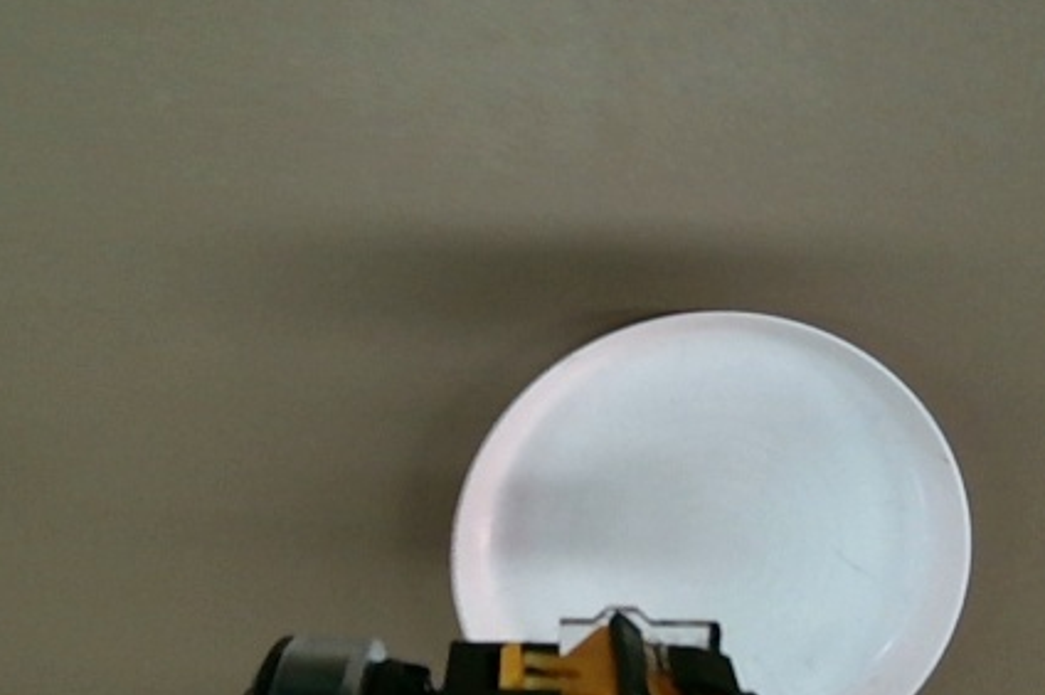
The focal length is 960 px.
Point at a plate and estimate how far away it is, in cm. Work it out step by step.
Position in the image: (730, 469)
Endpoints: (496, 424), (961, 609)
Span in the image = √((961 - 496)² + (609 - 424)²) = 500 px
Physical span ≈ 18.2 cm
Distance from the camera = focal length · physical span / span in the image = 960 · 18.2 / 500 = 34.9 cm
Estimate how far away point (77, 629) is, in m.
0.371
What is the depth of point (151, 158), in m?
0.330
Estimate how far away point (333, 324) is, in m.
0.343
